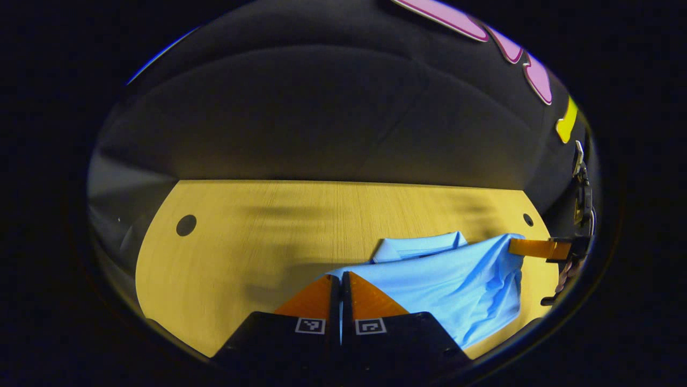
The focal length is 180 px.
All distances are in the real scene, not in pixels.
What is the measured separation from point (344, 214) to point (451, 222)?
0.200 meters

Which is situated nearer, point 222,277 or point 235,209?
point 222,277

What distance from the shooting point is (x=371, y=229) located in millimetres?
256

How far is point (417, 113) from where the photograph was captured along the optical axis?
6.27 inches

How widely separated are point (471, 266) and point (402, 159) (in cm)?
22.6

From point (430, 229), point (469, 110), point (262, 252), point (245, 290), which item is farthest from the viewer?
point (430, 229)

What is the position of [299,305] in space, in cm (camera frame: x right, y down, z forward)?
(-2.7, 7.5, 8.2)

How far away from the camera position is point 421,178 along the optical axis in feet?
0.975

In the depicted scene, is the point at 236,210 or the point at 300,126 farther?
the point at 236,210

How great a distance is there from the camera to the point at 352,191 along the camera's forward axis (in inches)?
12.21

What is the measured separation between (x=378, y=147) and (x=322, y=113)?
9.2 cm

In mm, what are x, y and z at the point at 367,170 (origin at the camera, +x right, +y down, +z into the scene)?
(39, -48, 272)

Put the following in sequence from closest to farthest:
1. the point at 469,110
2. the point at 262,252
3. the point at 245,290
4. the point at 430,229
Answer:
the point at 469,110 < the point at 245,290 < the point at 262,252 < the point at 430,229

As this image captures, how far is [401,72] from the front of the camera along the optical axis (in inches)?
4.34

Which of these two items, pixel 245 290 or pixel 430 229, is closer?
pixel 245 290

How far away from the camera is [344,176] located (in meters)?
0.287

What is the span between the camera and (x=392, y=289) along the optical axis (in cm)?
17.3

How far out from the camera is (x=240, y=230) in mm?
236

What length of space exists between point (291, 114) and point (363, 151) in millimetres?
111

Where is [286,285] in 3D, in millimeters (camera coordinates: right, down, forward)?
(-73, 129, 185)

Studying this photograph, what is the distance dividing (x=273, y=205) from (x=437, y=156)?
282 millimetres

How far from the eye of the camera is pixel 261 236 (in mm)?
233

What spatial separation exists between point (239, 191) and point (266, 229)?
121mm
